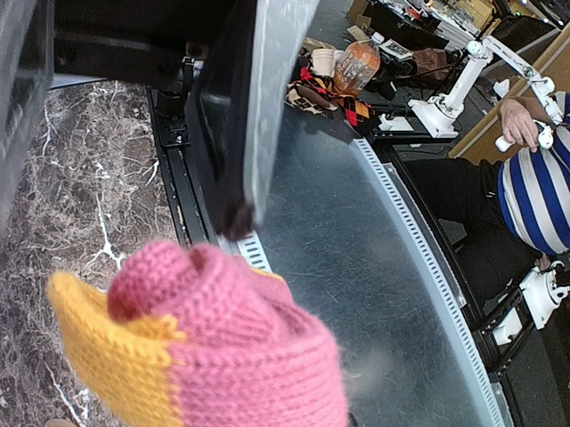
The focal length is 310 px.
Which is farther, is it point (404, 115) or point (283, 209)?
point (404, 115)

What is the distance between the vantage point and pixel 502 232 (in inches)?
30.11

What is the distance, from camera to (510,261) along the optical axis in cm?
70.0

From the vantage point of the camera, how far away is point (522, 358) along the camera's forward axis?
0.548 metres

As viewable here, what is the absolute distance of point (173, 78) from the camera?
0.334ft

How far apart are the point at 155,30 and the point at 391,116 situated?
0.857m

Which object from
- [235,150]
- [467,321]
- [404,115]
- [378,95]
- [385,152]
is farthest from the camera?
[378,95]

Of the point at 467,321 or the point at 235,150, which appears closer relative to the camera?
the point at 235,150

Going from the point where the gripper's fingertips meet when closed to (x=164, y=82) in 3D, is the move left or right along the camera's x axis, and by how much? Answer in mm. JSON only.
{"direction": "left", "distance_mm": 45}

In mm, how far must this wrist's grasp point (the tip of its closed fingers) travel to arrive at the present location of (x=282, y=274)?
390

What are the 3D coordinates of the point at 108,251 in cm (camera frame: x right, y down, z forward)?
(-25.5, 5.5, 41.0)

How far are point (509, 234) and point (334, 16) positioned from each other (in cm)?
327.5

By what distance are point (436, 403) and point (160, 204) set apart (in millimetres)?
609

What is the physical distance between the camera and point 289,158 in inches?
24.16

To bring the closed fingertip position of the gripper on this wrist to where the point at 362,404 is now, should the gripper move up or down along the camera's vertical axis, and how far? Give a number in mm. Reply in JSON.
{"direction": "down", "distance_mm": 244}

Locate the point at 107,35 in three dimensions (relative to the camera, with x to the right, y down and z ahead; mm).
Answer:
(-56, -59, 78)

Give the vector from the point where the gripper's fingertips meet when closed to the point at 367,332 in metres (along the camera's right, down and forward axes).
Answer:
(0.148, 0.144, 0.382)

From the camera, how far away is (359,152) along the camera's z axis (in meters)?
0.701

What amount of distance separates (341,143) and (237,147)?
2.183 ft

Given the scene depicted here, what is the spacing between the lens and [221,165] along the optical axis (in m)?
0.084

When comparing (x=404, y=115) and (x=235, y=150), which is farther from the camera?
(x=404, y=115)

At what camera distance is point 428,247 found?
622 millimetres

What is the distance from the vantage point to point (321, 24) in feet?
8.890

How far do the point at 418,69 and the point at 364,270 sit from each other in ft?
10.183

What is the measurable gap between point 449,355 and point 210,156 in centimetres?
62.3

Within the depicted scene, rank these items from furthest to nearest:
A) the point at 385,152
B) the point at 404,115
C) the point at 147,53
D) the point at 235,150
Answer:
1. the point at 404,115
2. the point at 385,152
3. the point at 147,53
4. the point at 235,150

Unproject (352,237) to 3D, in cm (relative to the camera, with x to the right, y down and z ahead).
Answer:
(14.1, 4.2, 56.4)
